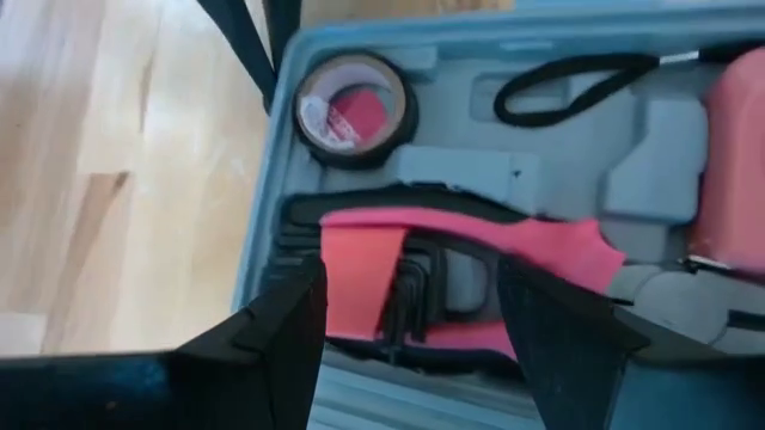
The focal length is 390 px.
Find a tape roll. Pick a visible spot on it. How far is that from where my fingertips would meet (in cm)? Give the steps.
Where the fingertips would meet: pixel (419, 281), depth ≈ 10.9 cm
Tape roll: pixel (349, 71), depth ≈ 14.3 cm
Forward = object depth − fingertip depth = 14.3 − 10.9 = 3.4 cm
Right of the fingertips ≈ -2.2 cm
Down from the fingertips ≈ -7.2 cm
Distance = √(forward² + right² + down²) = √(3.4² + (-2.2)² + (-7.2)²) = 8.3 cm
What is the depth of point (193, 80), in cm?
19.3
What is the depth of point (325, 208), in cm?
13.3
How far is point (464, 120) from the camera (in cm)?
13.9
